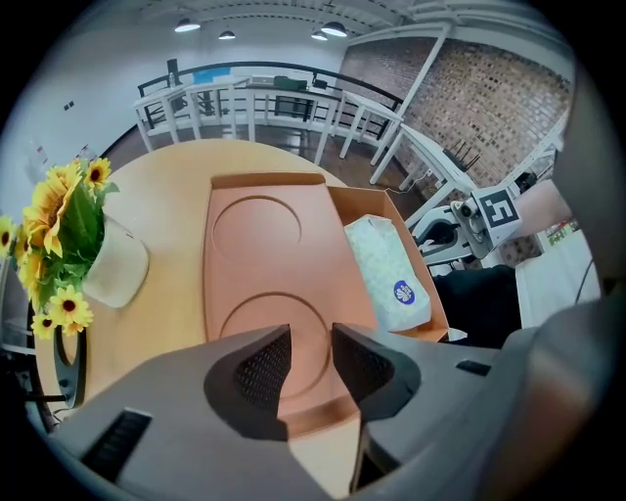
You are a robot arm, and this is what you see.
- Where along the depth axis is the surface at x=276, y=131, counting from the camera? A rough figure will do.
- From the lens, the surface at x=276, y=131 is about 1.5 m away.
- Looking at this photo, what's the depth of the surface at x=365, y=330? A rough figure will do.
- From the viewpoint of this photo, the surface at x=365, y=330 is 0.1 m away.
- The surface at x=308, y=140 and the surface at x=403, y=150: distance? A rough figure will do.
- The estimated distance from the surface at x=403, y=150 to the surface at x=308, y=140 is 1.3 m.
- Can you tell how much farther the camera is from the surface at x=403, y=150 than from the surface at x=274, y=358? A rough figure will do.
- Along the optical axis, the surface at x=403, y=150 is offset behind the surface at x=274, y=358 by 1.6 m.
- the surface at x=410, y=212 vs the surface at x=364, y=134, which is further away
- Between the surface at x=410, y=212 and the surface at x=364, y=134, the one lying at greater depth is the surface at x=364, y=134.
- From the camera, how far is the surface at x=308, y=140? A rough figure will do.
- The surface at x=308, y=140 sits 1.5 m from the camera.
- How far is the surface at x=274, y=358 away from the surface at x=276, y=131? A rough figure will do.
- The surface at x=274, y=358 and the surface at x=276, y=131 sit about 2.1 m from each other.
